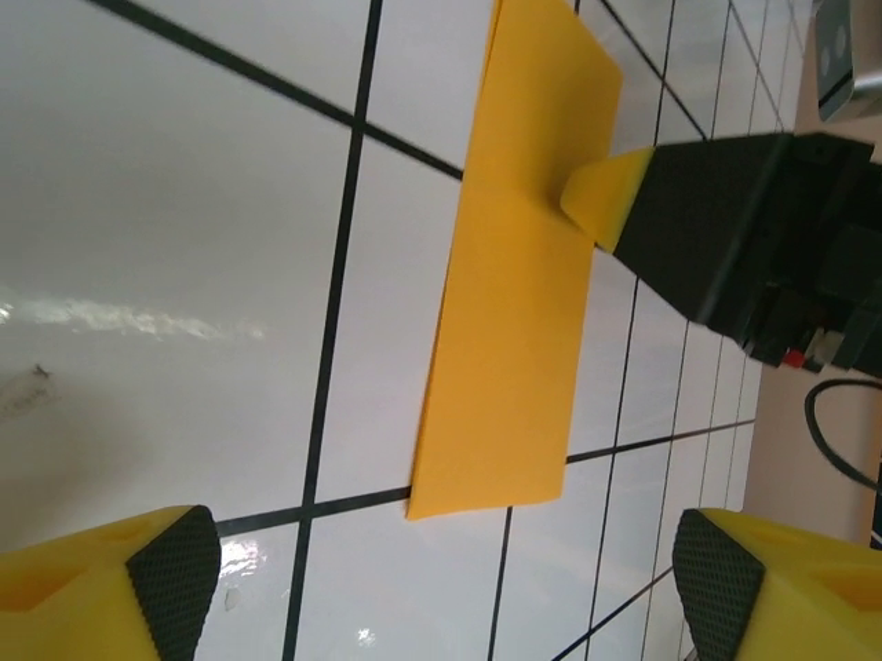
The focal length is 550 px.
the orange-yellow paper sheet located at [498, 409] range from camera:
8 in.
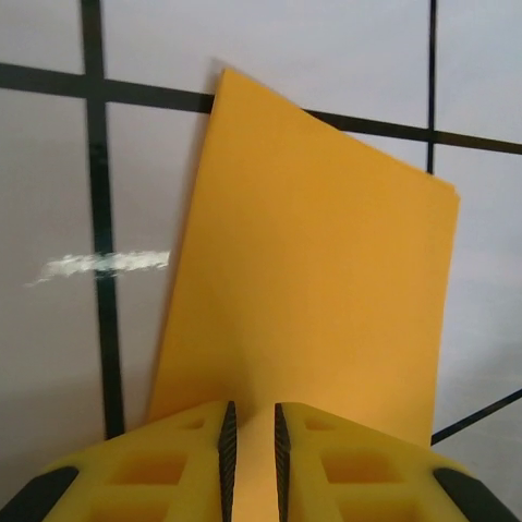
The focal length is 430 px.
the orange-yellow paper sheet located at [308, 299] range from camera:
4 in.
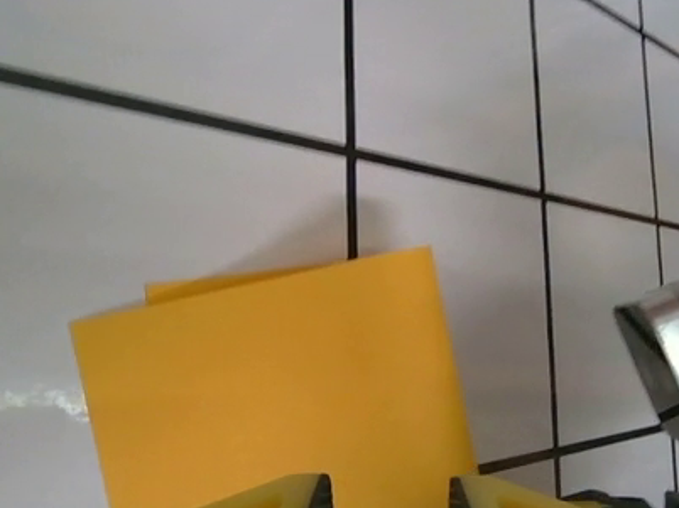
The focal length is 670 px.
the orange-yellow paper sheet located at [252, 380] range from camera:
7 in.
